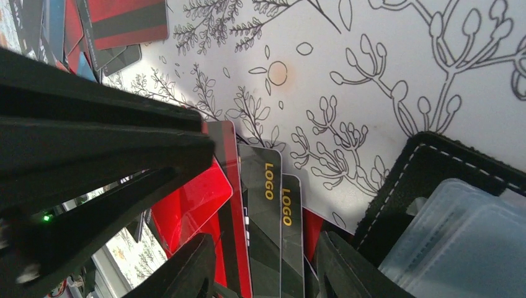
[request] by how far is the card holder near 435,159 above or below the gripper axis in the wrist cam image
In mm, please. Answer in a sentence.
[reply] Aligning the fingers with the card holder near 435,159, as seen in the wrist camera, takes a vertical move of 40mm up.
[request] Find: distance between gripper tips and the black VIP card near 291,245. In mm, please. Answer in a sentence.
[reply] From the end effector fingertips to the black VIP card near 291,245 it is 15mm.
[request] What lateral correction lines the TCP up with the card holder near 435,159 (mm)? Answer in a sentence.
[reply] Lining my fingers up with the card holder near 435,159 takes a sideways move of 43mm to the right.
